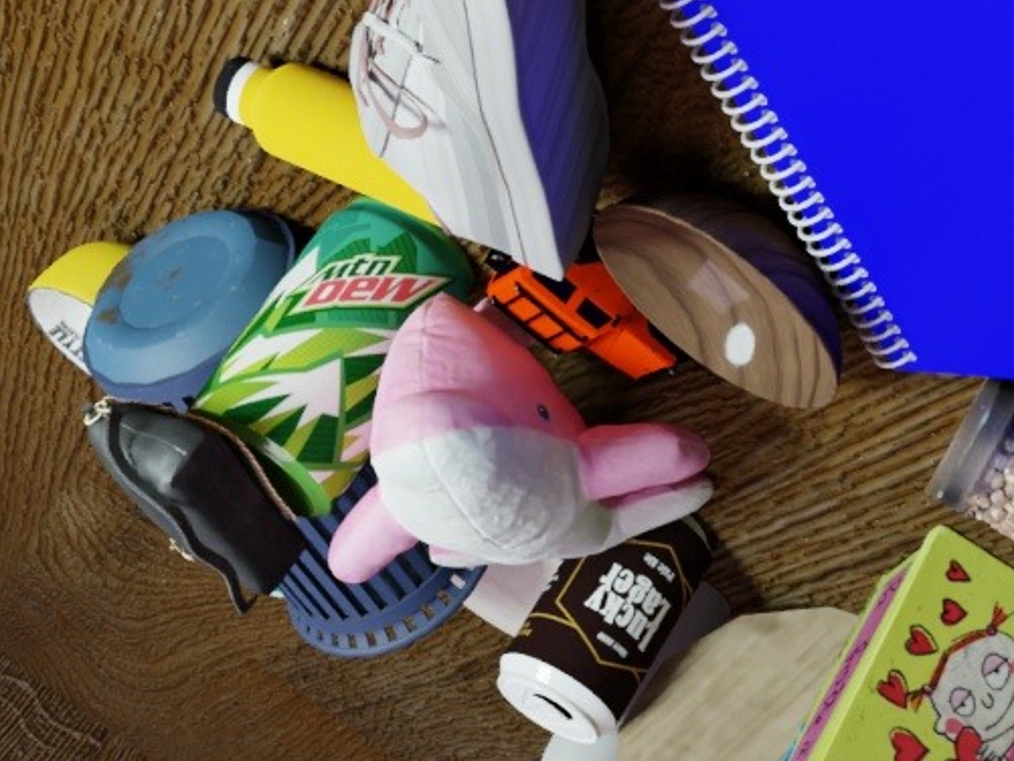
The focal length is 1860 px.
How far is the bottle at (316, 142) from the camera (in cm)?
81.6
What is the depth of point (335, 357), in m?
0.855
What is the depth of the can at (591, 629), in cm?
100.7
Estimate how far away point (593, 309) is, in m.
0.796
